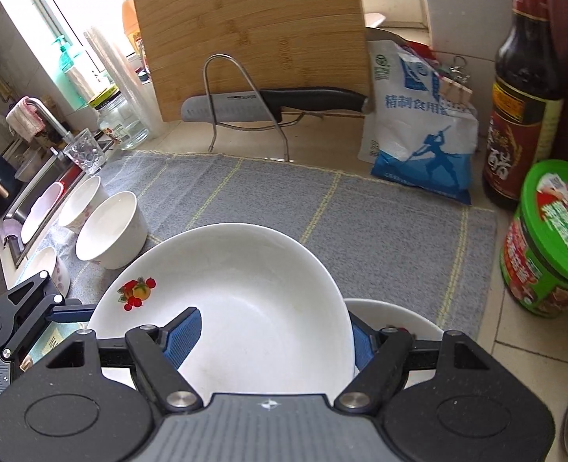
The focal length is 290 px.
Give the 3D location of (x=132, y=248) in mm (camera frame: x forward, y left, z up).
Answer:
(329, 188, -20)

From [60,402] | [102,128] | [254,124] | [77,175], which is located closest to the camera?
[60,402]

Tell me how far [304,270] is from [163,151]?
47.2 cm

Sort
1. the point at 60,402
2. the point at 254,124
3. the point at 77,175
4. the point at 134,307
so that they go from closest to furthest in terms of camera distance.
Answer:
the point at 60,402 → the point at 134,307 → the point at 254,124 → the point at 77,175

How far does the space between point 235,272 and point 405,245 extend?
160 mm

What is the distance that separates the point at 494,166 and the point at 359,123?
0.21m

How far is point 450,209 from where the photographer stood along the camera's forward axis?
0.26m

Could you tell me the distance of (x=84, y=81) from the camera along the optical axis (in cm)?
51.9

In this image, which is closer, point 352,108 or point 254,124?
point 352,108

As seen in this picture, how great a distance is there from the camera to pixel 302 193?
32.8cm

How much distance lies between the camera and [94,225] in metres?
0.36

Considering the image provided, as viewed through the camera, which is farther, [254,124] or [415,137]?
[254,124]

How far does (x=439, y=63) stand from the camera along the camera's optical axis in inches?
10.19

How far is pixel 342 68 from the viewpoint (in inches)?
11.22

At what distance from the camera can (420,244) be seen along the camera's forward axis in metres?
0.24

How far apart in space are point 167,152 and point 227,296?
42.2 centimetres

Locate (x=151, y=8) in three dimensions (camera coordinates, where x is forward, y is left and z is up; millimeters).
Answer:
(331, 202, 360)

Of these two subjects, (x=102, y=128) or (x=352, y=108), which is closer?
(x=352, y=108)

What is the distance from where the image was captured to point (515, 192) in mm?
211

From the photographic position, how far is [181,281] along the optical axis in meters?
0.18

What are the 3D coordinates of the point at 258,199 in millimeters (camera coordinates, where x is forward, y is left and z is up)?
(345, 30, 37)

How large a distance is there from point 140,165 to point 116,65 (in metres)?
0.22

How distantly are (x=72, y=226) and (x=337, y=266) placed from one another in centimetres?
41.1
